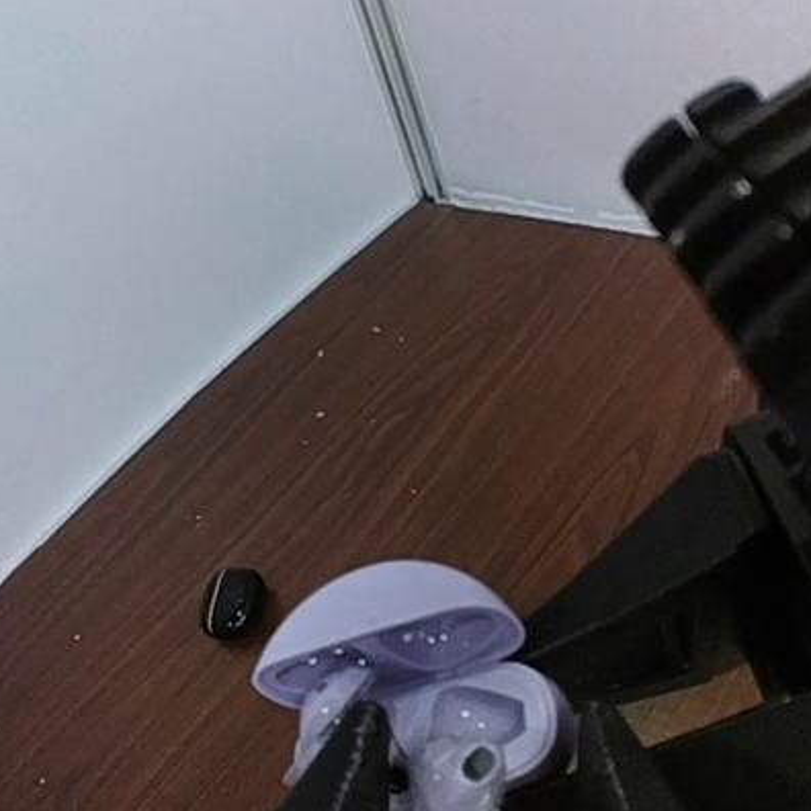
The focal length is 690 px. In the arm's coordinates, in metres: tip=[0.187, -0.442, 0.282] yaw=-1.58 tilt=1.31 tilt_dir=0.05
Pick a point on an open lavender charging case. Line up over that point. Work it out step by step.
Open lavender charging case: at (398, 627)
Spot straight below the gripper: (486, 738)
Gap right in the image ≈ -0.011 m
Gap up in the image ≈ 0.016 m
Image right, in the arm's axes = (cos(yaw), sin(yaw)) = (cos(-1.58), sin(-1.58)) = (-0.009, -1.000)
Image up, in the arm's axes = (-sin(yaw), cos(yaw)) = (1.000, -0.009)
Move = gap right * image right + gap up * image up = -0.011 * (-0.009, -1.000) + 0.016 * (1.000, -0.009) = (0.016, 0.011) m
Goal = tip + move = (0.187, -0.442) + (0.016, 0.011) = (0.203, -0.431) m
Length of the move = sqrt(0.016^2 + 0.011^2) = 0.019 m
Lined up before moving (within 0.02 m)? 0.019 < 0.02, so yes
